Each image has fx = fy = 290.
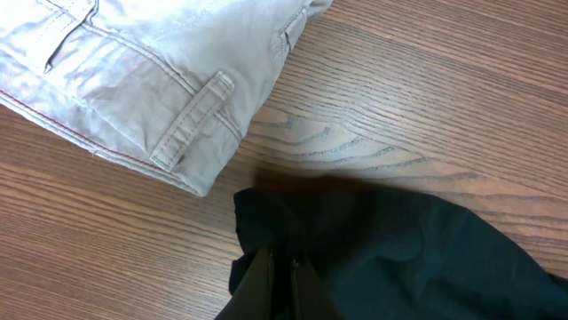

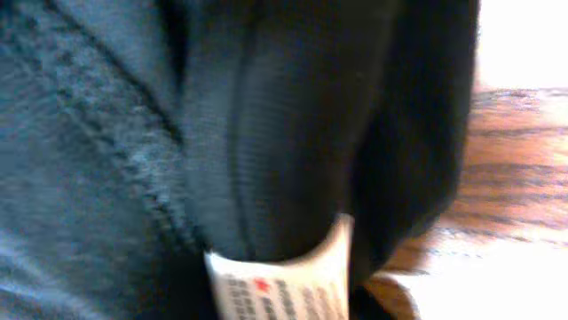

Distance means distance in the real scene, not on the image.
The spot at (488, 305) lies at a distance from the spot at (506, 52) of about 3 inches.
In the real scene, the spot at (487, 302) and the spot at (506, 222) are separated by 1 inch, point to point.
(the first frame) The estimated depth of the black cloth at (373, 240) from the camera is 10 inches.
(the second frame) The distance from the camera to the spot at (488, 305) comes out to 3 inches.
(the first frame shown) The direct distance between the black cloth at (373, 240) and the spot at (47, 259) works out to 12 inches.
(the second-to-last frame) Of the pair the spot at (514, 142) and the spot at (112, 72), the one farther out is the spot at (514, 142).
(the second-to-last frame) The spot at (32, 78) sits 7 inches from the camera.
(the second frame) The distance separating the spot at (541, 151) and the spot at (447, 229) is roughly 1 inch.
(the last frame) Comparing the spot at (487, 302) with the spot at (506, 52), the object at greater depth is the spot at (487, 302).
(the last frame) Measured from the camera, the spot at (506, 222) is 3 inches away.
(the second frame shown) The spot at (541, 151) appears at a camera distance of 3 inches.
